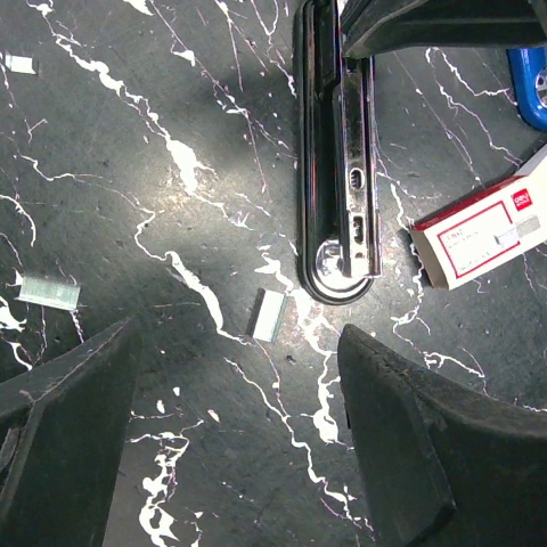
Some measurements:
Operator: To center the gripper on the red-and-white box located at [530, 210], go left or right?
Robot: right
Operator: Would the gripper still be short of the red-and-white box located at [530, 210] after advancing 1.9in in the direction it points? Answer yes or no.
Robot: yes
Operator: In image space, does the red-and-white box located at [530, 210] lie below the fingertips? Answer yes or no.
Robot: no
